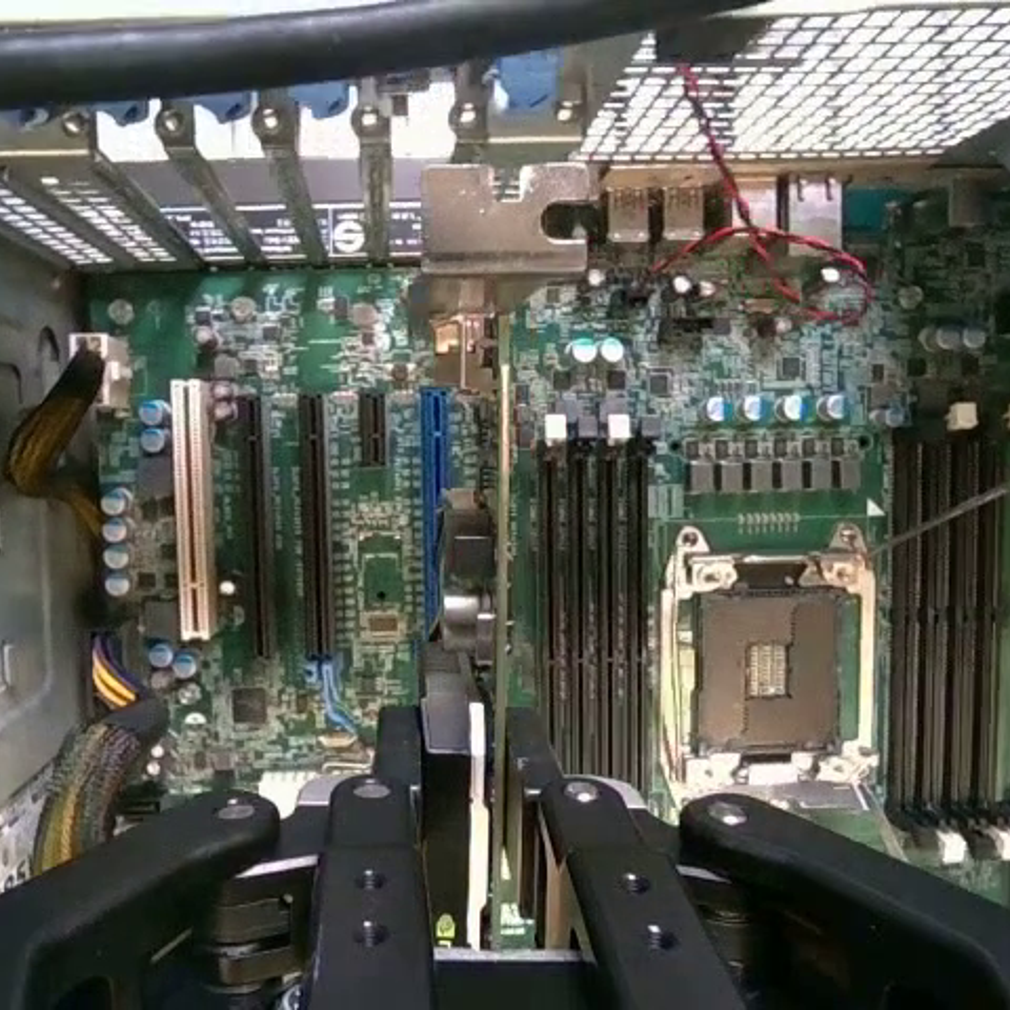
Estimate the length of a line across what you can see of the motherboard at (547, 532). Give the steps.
Real span ≈ 30.8 cm
Edges: (105, 520), (1001, 546)
Apparent span = √((1001 − 105)² + (546 − 520)²) = 896 px
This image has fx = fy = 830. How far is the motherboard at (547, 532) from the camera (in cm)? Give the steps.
Depth = focal length × real span / apparent span = 830 × 30.8 / 896 = 28.5 cm
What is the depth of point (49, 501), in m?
0.262
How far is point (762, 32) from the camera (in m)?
0.147
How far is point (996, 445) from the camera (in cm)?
27.9
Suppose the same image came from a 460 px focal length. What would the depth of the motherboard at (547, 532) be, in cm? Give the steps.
Depth = focal length × real span / apparent span = 460 × 30.8 / 896 = 15.8 cm
